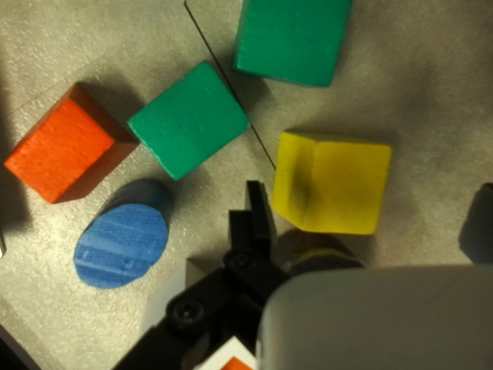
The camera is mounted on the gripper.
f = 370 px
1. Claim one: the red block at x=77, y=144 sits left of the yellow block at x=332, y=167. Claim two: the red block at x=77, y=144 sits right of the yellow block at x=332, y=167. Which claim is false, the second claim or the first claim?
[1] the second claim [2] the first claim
1
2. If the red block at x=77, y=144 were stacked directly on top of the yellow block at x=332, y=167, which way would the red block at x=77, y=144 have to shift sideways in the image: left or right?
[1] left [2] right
2
